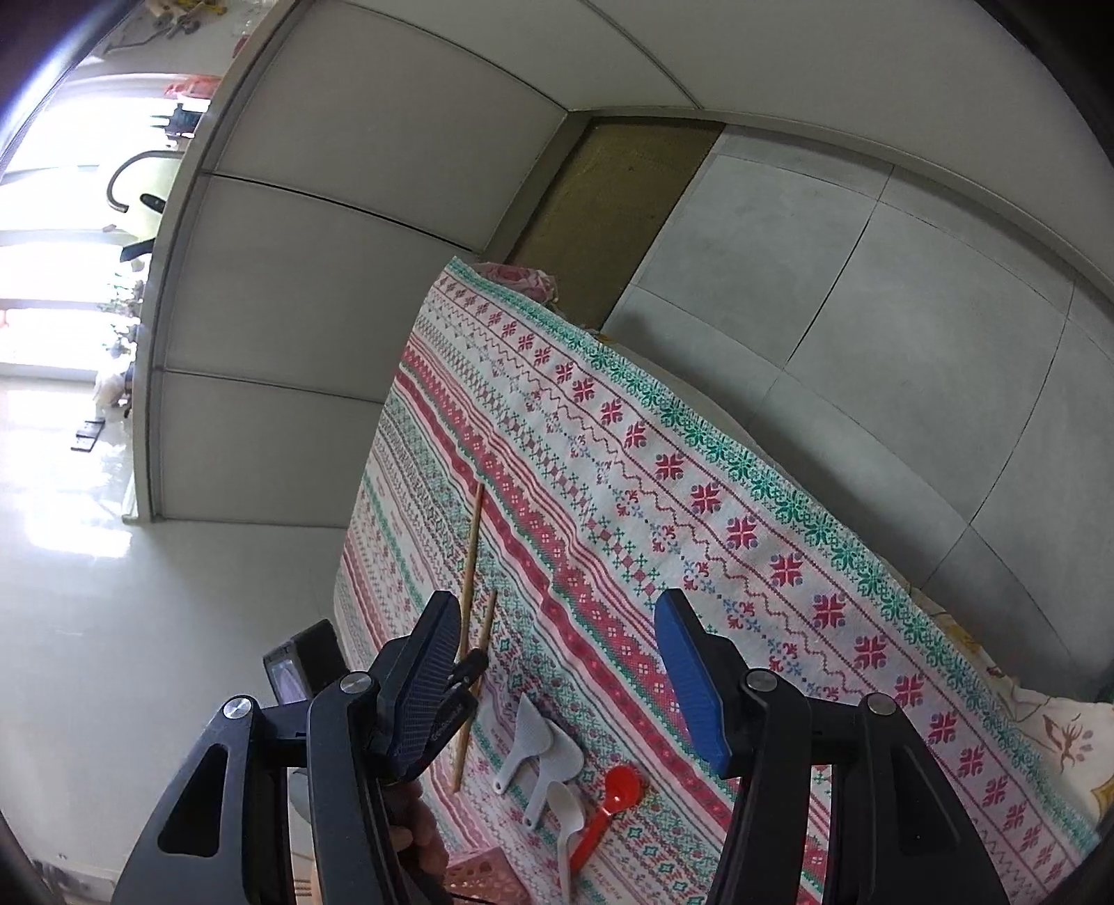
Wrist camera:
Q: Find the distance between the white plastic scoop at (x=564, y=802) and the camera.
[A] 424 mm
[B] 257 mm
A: B
